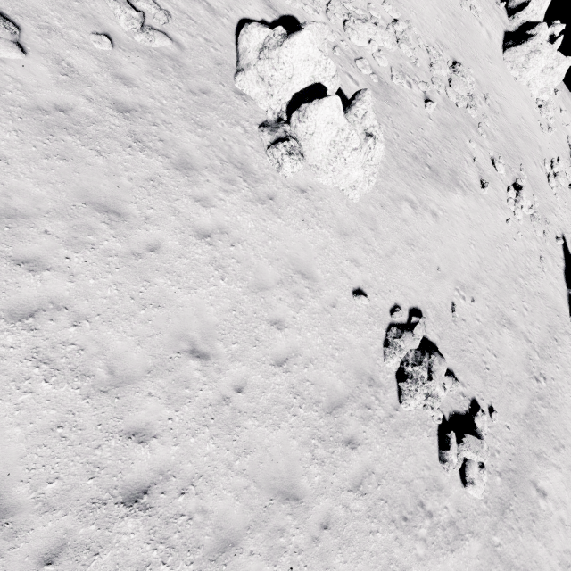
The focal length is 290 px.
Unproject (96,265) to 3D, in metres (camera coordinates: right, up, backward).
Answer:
(-4.27, 0.45, -6.45)

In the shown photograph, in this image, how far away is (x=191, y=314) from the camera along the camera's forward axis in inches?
283

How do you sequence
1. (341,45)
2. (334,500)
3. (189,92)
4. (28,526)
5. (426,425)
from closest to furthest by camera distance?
(28,526), (334,500), (189,92), (426,425), (341,45)

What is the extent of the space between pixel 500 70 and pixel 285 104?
80.7ft

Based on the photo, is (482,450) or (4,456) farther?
(482,450)

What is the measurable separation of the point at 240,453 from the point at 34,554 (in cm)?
374

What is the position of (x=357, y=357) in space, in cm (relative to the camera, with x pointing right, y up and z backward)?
(241, -241, -959)

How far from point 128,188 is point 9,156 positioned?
7.58 feet

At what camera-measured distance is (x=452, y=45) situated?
20.2m

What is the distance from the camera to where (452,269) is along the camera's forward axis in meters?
14.0

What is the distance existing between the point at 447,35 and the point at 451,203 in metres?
14.3

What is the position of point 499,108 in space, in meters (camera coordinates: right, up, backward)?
(16.26, 13.47, -21.72)

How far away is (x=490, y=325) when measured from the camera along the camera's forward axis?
14.5m

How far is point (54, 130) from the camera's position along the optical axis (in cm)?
692

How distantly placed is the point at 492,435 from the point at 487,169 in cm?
1604

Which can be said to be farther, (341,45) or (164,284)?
(341,45)

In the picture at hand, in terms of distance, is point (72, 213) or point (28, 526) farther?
point (72, 213)

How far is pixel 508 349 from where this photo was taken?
48.5 ft

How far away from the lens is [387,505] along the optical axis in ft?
27.9

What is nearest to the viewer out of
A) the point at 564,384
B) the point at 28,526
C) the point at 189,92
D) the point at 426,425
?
the point at 28,526

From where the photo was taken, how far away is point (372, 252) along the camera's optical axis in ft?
37.4

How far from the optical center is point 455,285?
45.3 feet

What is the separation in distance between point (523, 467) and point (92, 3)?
23592mm
